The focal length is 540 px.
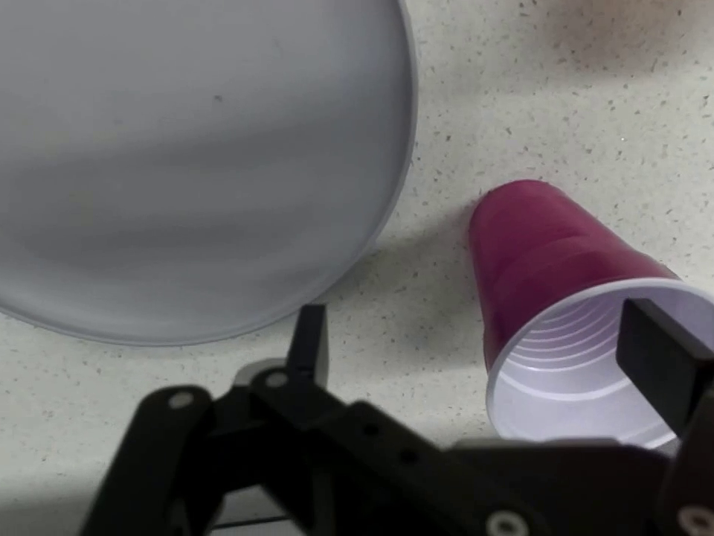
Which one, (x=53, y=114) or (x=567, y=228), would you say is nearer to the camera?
(x=567, y=228)

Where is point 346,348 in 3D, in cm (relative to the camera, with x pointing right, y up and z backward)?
(-0.7, -5.0, -33.9)

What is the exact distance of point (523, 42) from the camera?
0.243 metres

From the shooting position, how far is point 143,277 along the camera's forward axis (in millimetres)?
298

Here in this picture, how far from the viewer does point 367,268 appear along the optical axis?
1.006 ft

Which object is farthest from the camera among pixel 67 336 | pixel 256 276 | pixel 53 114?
pixel 67 336

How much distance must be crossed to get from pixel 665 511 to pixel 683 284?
0.422 ft

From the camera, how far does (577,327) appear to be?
0.770ft

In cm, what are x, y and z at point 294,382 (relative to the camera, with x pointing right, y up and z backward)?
(-1.3, -2.3, -11.1)

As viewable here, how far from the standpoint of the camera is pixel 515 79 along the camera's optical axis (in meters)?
0.251

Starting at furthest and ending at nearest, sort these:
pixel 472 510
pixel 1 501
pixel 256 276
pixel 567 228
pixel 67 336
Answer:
pixel 1 501 > pixel 67 336 > pixel 256 276 > pixel 567 228 > pixel 472 510

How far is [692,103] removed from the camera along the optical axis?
261mm

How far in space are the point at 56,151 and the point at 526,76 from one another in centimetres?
22.3

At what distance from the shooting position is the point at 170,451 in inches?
3.63

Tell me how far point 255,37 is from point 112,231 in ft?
0.410

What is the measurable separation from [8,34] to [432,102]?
0.185m

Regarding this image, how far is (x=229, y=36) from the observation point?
9.19 inches

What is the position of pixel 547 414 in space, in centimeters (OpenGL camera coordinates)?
(8.2, -6.3, -23.1)

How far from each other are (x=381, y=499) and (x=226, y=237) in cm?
22.4

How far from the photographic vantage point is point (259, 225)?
283mm

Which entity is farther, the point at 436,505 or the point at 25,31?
the point at 25,31

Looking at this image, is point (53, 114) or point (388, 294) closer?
point (53, 114)

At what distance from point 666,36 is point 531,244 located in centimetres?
12.0
